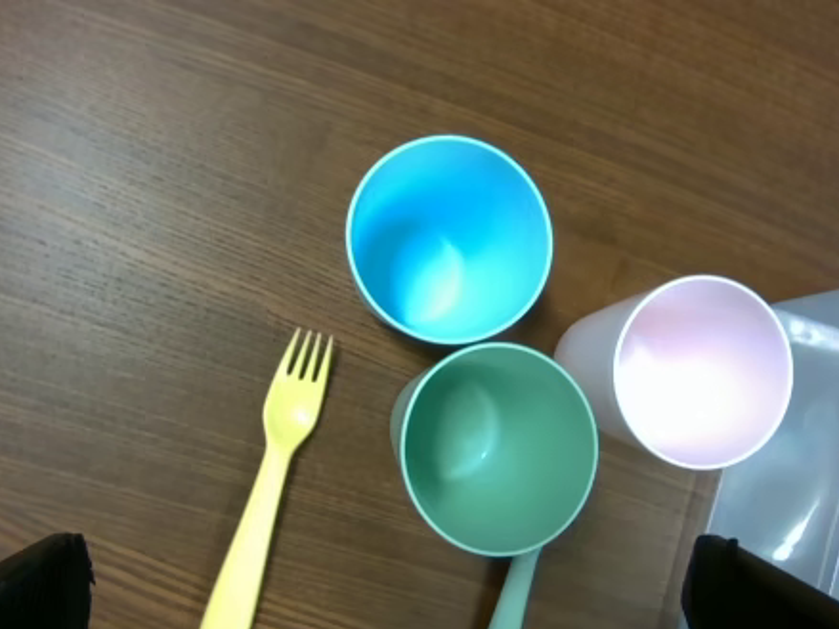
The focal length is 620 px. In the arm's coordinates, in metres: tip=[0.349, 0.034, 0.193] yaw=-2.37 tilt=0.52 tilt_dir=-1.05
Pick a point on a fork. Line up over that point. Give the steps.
Fork: at (299, 385)
Going straight down, the gripper lands at: (327, 434)
Offset right in the image ≈ -0.014 m
Offset up in the image ≈ 0.023 m
Image right, in the arm's axes = (cos(yaw), sin(yaw)) = (cos(-2.37), sin(-2.37)) = (-0.717, -0.697)
Image up, in the arm's axes = (-sin(yaw), cos(yaw)) = (0.697, -0.717)
Move = offset right · image right + offset up · image up = -0.014 · (-0.717, -0.697) + 0.023 · (0.697, -0.717) = (0.026, -0.007) m
New position = tip + move = (0.349, 0.034) + (0.026, -0.007) = (0.375, 0.027) m
Length of the move = √(0.026² + (-0.007)²) = 0.027 m
Already lined up (within 0.02 m)? 0.027 ≥ 0.02, so no
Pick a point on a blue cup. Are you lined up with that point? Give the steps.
Blue cup: at (448, 213)
Going straight down, the gripper lands at: (327, 434)
Offset right in the image ≈ 0.052 m
Offset up in the image ≈ 0.104 m
Image right, in the arm's axes = (cos(yaw), sin(yaw)) = (cos(-2.37), sin(-2.37)) = (-0.717, -0.697)
Image up, in the arm's axes = (-sin(yaw), cos(yaw)) = (0.697, -0.717)
Move = offset right · image right + offset up · image up = 0.052 · (-0.717, -0.697) + 0.104 · (0.697, -0.717) = (0.035, -0.111) m
New position = tip + move = (0.349, 0.034) + (0.035, -0.111) = (0.384, -0.077) m
Length of the move = √(0.035² + (-0.111)²) = 0.116 m
Lined up (within 0.02 m)? 0.116 ≥ 0.02, so no
